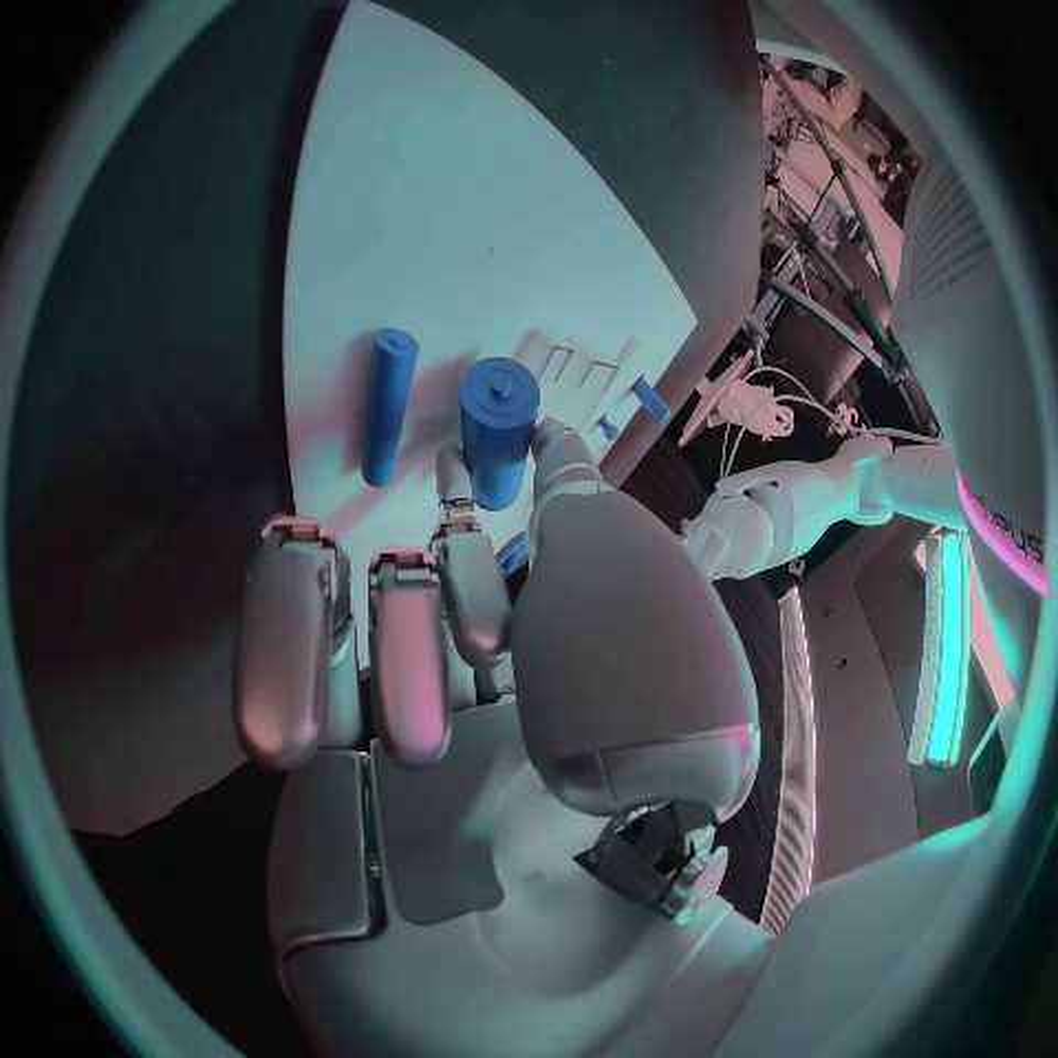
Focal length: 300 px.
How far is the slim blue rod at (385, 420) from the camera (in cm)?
9.4
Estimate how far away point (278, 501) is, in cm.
9.5
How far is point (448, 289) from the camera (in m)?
0.088
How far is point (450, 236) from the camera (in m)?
0.074
